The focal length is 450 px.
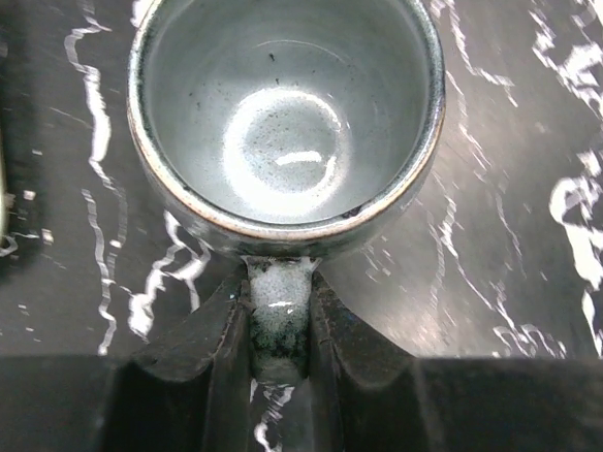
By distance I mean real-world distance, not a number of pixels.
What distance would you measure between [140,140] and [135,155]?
128 millimetres

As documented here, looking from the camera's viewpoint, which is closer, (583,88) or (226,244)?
(226,244)

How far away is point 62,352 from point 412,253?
0.186 meters

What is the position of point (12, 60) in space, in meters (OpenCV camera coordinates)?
(-0.151, -0.087, 0.227)

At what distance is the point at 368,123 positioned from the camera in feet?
0.451

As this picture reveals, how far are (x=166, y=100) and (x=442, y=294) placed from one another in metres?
0.159

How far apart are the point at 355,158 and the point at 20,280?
19.2 cm

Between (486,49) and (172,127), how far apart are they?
0.548ft

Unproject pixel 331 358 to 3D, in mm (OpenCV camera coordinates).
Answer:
(5, 24, 79)

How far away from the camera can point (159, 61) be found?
0.112 metres

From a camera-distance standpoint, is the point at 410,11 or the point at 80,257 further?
the point at 80,257

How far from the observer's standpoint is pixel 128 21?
0.735ft

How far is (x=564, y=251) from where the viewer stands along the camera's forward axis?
21.5 centimetres

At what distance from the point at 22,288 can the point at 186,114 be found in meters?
0.163

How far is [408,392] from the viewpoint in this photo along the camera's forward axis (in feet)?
0.110

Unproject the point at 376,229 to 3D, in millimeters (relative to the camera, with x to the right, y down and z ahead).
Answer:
(19, 1, 115)

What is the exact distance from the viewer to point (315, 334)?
9.0 cm

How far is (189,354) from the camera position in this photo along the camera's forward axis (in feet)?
0.256

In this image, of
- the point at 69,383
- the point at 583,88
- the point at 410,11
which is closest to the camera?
the point at 69,383

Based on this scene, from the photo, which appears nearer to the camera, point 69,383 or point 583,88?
point 69,383

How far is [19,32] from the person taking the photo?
0.743ft

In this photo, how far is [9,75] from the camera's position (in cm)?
22.7

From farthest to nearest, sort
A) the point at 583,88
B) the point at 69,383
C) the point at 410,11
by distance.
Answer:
the point at 583,88
the point at 410,11
the point at 69,383
